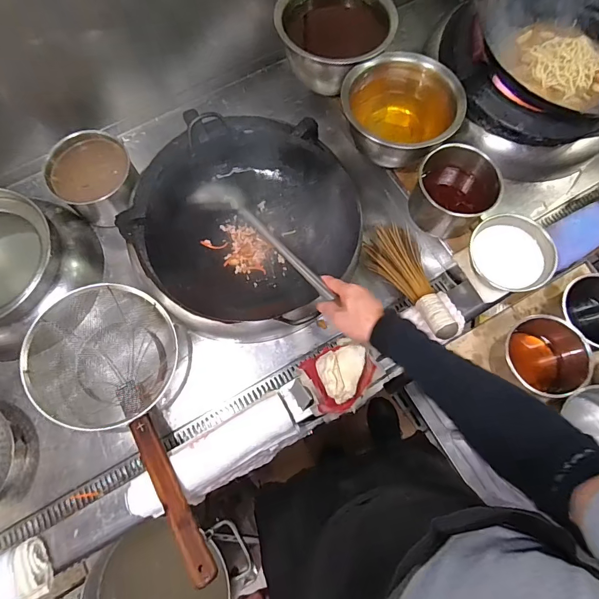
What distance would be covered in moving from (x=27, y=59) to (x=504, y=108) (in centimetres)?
114.4

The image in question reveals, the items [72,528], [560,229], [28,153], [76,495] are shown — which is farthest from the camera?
[28,153]

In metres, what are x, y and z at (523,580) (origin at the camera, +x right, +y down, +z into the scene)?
(0.152, 0.192, 0.258)

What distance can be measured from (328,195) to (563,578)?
0.70 meters

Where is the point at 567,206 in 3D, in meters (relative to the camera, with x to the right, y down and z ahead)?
(0.685, -0.239, 0.970)

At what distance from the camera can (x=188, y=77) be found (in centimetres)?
107.1

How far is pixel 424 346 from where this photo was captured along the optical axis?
1.752 ft

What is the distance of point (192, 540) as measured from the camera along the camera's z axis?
62.3 centimetres

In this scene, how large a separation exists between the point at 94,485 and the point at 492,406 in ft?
2.57

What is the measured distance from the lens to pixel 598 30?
917 mm

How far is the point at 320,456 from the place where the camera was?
1545mm

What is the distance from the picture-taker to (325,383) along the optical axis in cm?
73.1

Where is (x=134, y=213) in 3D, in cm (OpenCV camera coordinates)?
(-35.3, -18.3, 81.1)

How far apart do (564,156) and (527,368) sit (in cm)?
54.7

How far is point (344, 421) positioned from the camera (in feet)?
5.03

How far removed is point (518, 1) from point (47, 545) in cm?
156.5

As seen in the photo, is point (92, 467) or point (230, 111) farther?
point (230, 111)

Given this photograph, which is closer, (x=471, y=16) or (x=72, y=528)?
(x=72, y=528)

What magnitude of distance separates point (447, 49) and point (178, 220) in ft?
2.64

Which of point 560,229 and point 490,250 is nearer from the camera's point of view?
point 490,250

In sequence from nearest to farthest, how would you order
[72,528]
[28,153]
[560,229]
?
[72,528], [560,229], [28,153]

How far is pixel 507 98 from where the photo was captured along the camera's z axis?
0.88m

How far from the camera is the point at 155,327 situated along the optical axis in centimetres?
84.6
